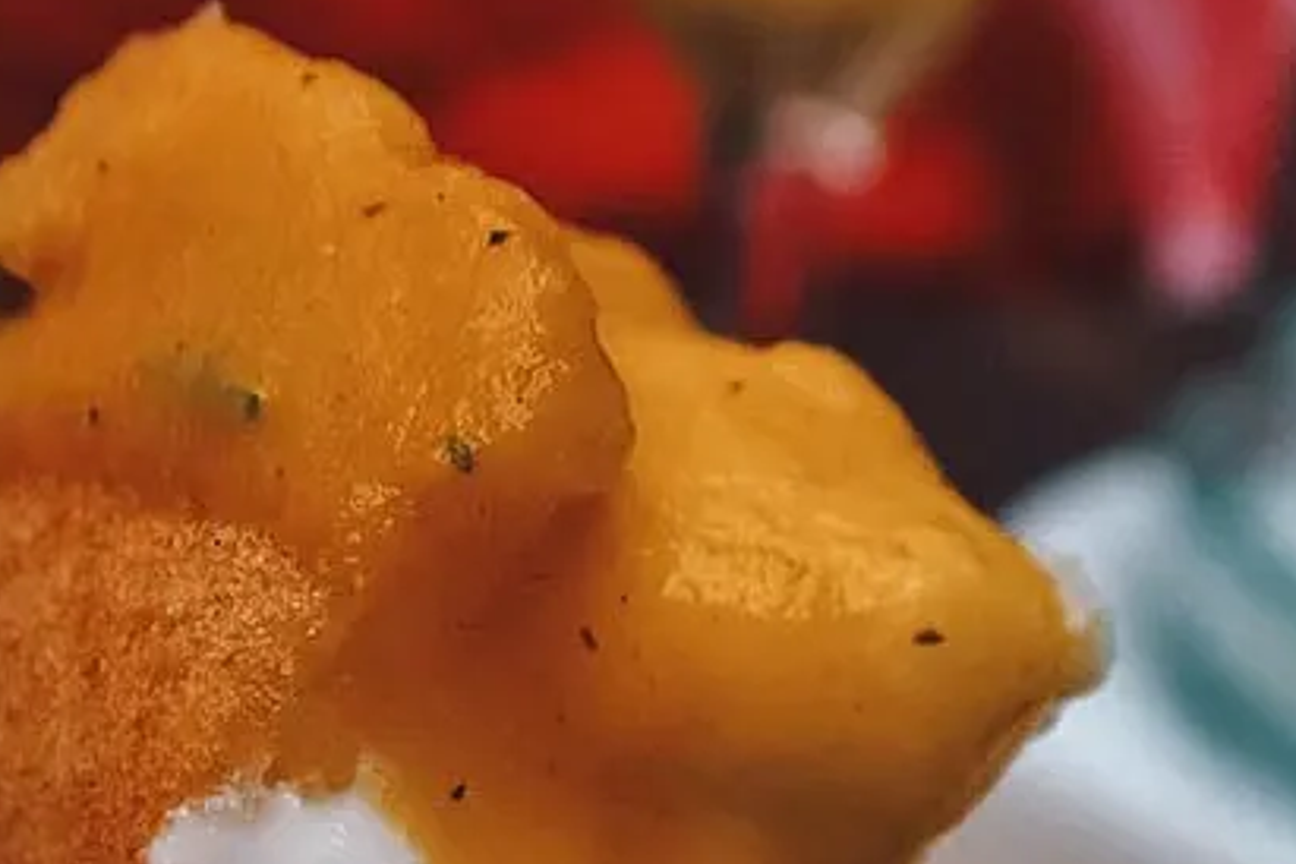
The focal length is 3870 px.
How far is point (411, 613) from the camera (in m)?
0.171
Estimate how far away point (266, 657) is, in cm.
17.2
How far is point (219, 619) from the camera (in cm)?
17.4
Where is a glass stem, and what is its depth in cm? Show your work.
Position in the image: (729, 203)
Endpoints: (720, 332), (736, 86)
Span in pixels = √((736 − 720)² + (332 − 86)²) = 247 px
Physical span ≈ 2.6 cm
Distance from the camera = focal length × physical span / span in pixels = 3870 × 2.6 / 247 = 40.7 cm
